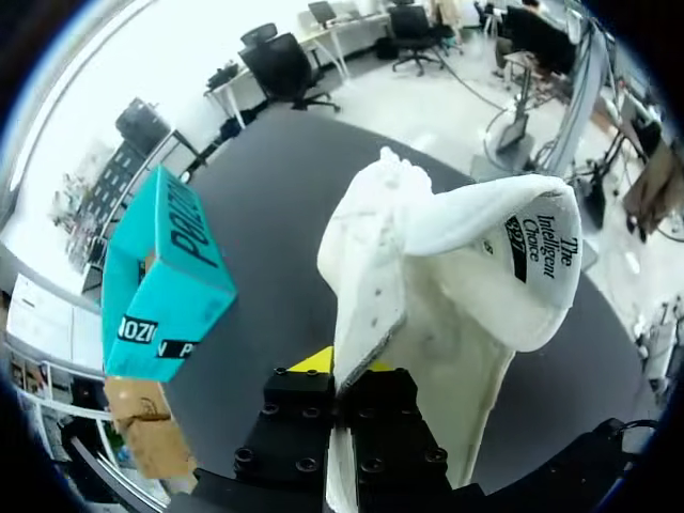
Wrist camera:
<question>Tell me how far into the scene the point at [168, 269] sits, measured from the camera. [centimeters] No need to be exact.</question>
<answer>22cm</answer>
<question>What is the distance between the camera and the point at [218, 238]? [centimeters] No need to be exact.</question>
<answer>41cm</answer>
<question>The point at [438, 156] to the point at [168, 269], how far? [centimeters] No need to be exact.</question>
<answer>149cm</answer>
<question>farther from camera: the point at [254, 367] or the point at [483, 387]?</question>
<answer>The point at [254, 367]</answer>
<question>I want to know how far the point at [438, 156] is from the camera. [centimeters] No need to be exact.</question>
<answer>124cm</answer>
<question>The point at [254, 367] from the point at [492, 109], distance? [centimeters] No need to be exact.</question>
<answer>233cm</answer>
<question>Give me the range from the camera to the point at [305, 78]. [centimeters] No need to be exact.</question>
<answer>141cm</answer>
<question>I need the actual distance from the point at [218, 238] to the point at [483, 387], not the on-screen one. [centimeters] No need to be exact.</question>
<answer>49cm</answer>
